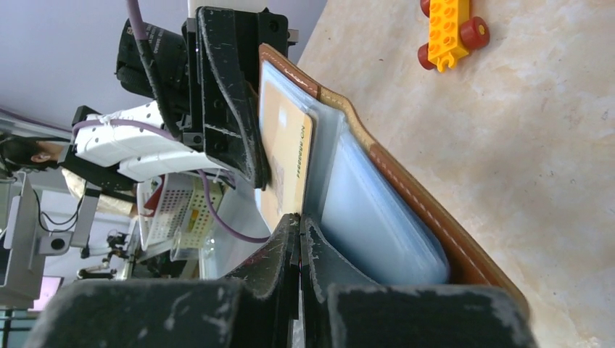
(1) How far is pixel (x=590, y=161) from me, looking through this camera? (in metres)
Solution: 0.206 metres
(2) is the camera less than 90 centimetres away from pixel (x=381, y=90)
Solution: yep
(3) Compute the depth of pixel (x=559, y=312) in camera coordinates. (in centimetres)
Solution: 20.2 centimetres
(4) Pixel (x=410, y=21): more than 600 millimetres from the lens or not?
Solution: nope
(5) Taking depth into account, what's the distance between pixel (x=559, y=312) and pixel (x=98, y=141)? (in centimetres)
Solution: 51.4 centimetres
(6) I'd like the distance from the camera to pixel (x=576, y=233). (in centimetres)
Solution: 20.4 centimetres
